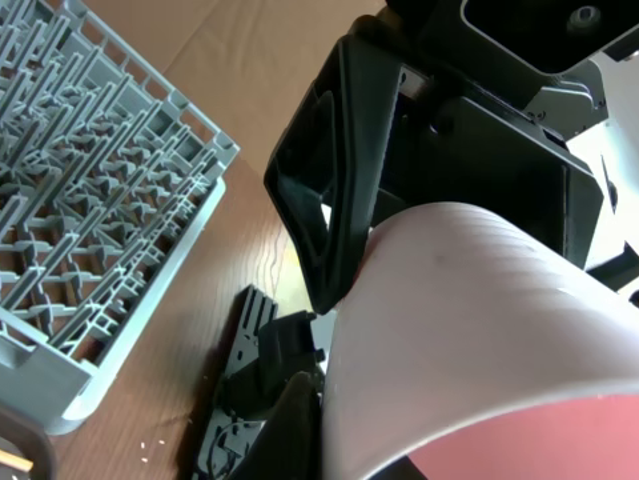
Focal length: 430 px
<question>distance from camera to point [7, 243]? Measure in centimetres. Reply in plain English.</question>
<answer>I'd estimate 44.4 centimeters.</answer>
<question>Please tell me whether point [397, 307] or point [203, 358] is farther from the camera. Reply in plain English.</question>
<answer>It's point [203, 358].</answer>
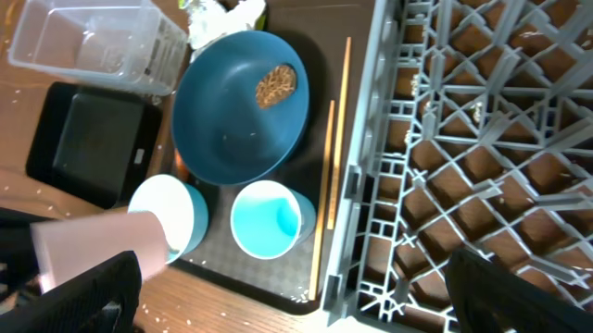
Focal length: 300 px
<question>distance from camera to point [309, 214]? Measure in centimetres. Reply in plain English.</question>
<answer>I'd estimate 32.4 centimeters.</answer>
